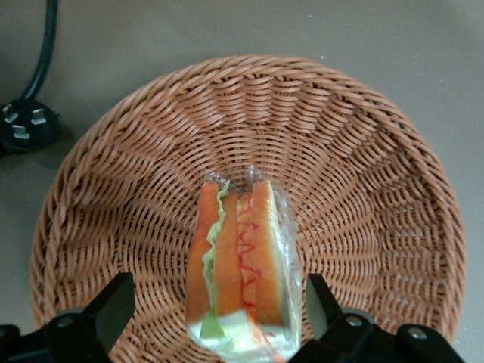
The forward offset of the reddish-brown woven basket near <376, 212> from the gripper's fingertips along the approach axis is 0.087 meters.
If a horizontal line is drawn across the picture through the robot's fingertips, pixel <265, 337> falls below it.
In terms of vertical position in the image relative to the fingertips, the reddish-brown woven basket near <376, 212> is further up.
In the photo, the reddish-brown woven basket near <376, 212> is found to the right of the gripper.
